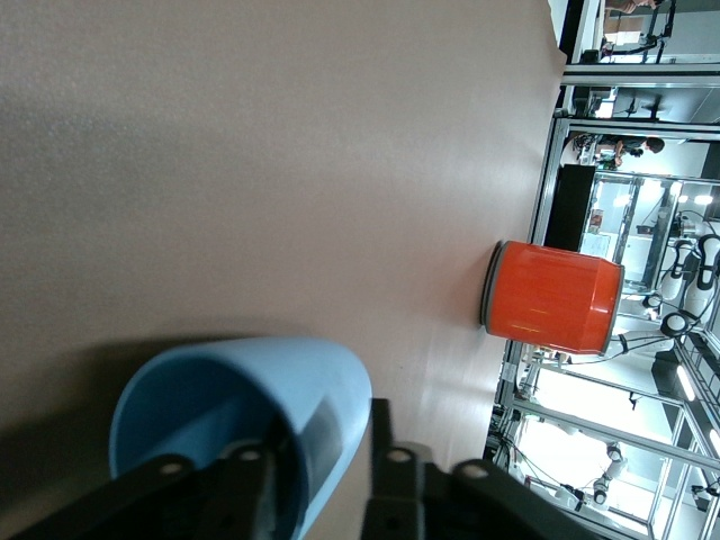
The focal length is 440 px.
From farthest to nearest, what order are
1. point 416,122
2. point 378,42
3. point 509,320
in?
point 509,320 → point 416,122 → point 378,42

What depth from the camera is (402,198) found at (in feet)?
1.15

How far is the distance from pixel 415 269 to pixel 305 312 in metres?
0.18

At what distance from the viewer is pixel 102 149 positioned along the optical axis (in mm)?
133

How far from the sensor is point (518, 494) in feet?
0.34

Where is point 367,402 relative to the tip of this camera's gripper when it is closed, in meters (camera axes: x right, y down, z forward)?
(0.012, -0.005, 0.033)

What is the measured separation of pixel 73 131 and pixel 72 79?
1.4 cm

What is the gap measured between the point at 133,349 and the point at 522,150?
2.683 ft

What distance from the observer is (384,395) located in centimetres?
40.8

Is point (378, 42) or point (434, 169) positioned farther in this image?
point (434, 169)

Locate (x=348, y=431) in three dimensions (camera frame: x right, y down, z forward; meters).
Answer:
(-0.006, 0.060, 0.167)

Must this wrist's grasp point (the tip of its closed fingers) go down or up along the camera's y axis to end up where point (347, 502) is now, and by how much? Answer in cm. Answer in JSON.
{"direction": "down", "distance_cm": 13.7}

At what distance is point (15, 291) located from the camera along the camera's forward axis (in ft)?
0.39

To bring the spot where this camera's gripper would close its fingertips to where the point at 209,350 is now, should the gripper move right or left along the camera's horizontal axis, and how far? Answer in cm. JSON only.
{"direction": "left", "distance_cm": 4.1}

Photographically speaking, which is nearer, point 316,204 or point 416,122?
point 316,204

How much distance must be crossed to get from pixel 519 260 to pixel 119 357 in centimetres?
69.2

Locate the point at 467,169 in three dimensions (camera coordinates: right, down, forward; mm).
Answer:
(122, -124, 510)

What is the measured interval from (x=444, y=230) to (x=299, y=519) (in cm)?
38.6

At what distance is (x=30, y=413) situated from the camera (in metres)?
0.13

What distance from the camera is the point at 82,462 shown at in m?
0.15

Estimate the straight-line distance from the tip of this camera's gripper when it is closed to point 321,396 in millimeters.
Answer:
21

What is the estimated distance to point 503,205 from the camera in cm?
76.5

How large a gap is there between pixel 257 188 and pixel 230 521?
0.14 m

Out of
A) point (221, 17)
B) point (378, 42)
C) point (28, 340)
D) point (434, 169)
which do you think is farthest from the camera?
point (434, 169)

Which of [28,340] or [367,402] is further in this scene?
[367,402]

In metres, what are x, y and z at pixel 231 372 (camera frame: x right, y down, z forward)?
(-0.058, 0.043, 0.190)

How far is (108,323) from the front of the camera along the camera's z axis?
146 mm
